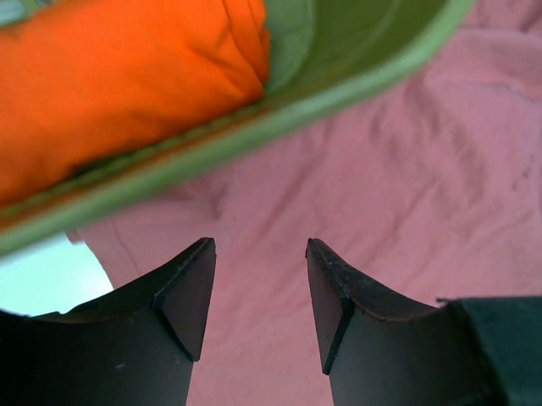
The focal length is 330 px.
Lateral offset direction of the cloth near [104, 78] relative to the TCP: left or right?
left
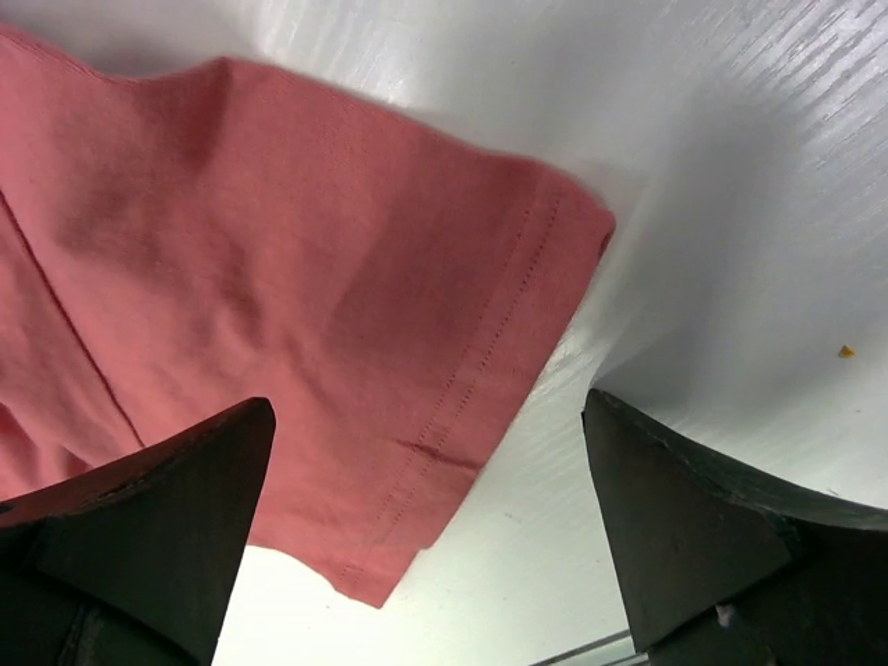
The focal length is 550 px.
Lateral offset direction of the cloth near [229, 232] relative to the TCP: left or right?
left
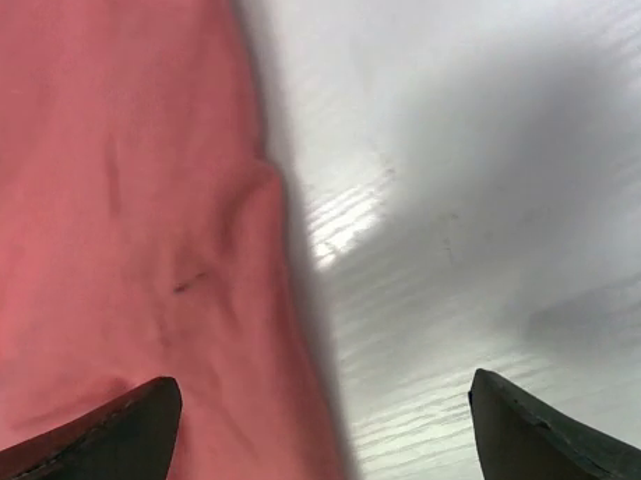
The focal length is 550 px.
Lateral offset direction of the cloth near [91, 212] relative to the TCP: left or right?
left
